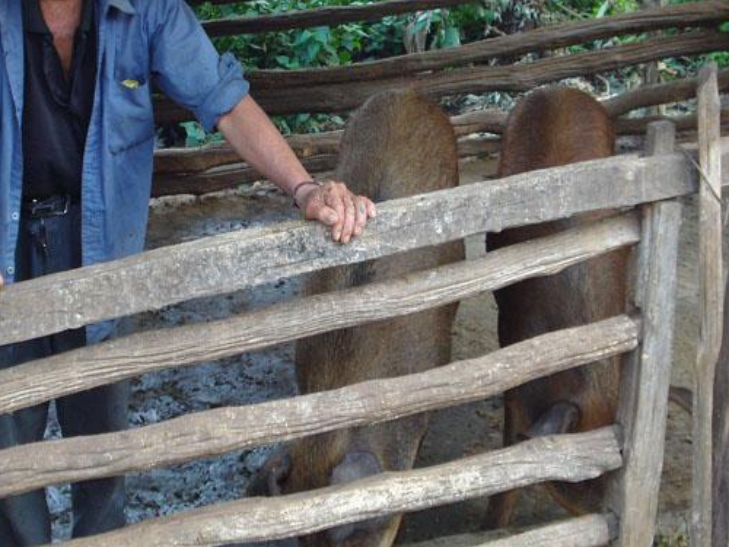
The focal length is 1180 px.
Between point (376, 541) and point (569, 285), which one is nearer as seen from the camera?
point (376, 541)

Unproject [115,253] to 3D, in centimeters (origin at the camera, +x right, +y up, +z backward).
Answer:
(-72, 6, -338)

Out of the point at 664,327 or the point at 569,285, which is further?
the point at 569,285

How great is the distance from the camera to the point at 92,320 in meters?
2.59

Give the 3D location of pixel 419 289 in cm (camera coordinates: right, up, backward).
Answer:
(14, -4, -300)

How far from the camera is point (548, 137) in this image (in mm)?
4857

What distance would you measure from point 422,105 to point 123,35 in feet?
6.70

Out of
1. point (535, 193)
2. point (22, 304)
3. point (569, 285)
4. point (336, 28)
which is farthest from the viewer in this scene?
point (336, 28)

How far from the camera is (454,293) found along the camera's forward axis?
305 centimetres

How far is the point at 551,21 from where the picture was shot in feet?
28.9

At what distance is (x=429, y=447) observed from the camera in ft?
15.7

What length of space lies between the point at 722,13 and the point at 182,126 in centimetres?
343

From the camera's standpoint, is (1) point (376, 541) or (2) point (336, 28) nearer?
(1) point (376, 541)

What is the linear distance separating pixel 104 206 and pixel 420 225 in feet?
3.20

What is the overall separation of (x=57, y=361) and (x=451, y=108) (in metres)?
5.90

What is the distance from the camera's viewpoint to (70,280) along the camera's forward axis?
2554 millimetres

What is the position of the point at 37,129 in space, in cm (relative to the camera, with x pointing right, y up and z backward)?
(-91, 40, -324)

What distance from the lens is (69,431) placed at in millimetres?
3636

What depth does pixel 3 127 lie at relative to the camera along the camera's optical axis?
10.3 feet

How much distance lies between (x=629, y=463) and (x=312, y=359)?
4.65 ft

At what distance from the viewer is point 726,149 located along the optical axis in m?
3.13

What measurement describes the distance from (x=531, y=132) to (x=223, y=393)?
68.2 inches

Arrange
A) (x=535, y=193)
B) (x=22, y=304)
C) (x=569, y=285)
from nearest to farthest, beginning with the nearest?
(x=22, y=304)
(x=535, y=193)
(x=569, y=285)
